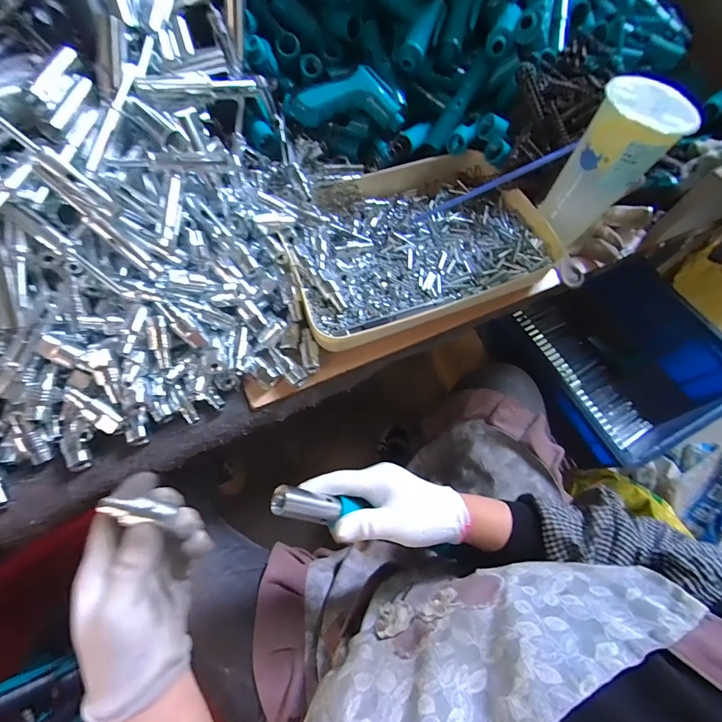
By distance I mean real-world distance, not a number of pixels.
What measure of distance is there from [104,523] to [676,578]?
0.439 m

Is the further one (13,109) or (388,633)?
(13,109)

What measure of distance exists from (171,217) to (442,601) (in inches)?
16.50

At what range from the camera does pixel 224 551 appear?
0.461 m

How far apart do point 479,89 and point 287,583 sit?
2.344 feet

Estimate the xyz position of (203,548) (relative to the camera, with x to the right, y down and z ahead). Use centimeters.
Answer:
(-13.0, 15.4, 28.9)

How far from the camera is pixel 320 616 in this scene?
0.421 metres

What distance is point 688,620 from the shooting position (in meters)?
0.196

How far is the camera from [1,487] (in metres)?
0.323

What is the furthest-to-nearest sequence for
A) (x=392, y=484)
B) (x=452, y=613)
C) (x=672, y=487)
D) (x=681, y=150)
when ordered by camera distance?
(x=672, y=487) > (x=681, y=150) > (x=392, y=484) > (x=452, y=613)

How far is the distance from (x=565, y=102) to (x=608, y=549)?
1.748ft

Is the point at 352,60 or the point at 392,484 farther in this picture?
the point at 352,60

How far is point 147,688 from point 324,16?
0.751 meters

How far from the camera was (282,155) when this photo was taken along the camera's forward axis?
1.479 feet

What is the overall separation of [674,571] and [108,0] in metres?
0.753

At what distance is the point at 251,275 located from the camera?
38.0 centimetres

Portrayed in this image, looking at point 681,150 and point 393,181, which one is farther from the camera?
point 681,150

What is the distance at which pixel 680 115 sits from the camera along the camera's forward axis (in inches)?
12.81

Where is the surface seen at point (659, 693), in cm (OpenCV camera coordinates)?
(14.6, 16.3, 17.2)

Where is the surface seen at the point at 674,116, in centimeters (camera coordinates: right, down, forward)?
(29.0, -22.7, 32.6)

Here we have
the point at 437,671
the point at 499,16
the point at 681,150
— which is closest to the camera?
the point at 437,671

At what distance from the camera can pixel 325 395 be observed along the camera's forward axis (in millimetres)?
399

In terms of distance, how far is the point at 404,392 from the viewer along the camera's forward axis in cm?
103.3
